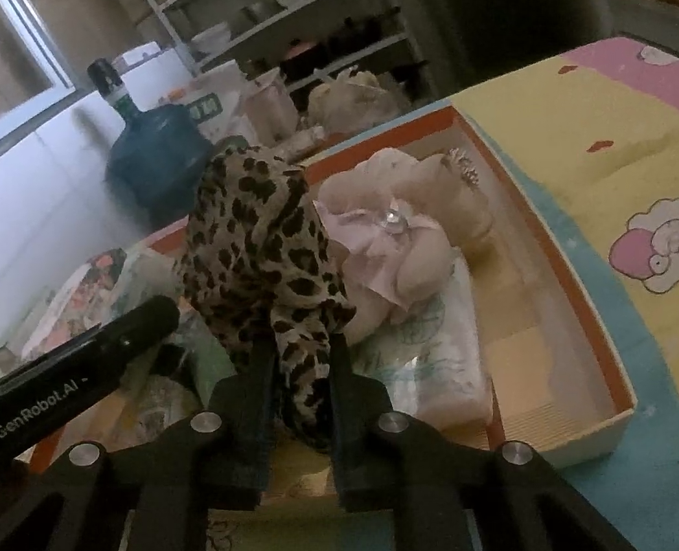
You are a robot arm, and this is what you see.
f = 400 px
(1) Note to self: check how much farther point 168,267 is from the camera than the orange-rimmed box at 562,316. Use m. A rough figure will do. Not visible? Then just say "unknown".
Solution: The gap is 0.05 metres.
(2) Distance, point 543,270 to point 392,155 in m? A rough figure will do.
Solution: Just about 0.12 metres.
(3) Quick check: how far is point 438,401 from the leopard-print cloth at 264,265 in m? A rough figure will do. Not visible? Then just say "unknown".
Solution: Roughly 0.07 metres in a straight line.
